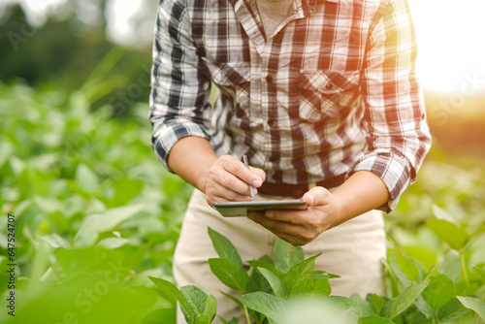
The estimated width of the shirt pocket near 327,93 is 0.4 ft.
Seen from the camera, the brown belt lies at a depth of 5.2 ft.
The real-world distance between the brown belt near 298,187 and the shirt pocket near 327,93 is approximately 0.8 ft.
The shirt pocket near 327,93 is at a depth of 4.8 ft.
